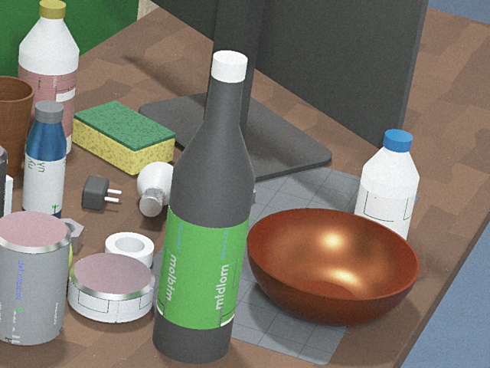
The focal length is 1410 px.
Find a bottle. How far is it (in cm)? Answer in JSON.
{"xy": [45, 160], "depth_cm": 148.8}
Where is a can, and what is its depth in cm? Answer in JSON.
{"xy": [111, 288], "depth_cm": 137.1}
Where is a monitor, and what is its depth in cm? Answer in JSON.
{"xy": [311, 61], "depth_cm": 162.5}
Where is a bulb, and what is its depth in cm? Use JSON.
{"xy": [154, 188], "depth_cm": 155.9}
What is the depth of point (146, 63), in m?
1.96
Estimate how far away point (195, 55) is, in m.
2.00
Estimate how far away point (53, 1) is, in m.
1.62
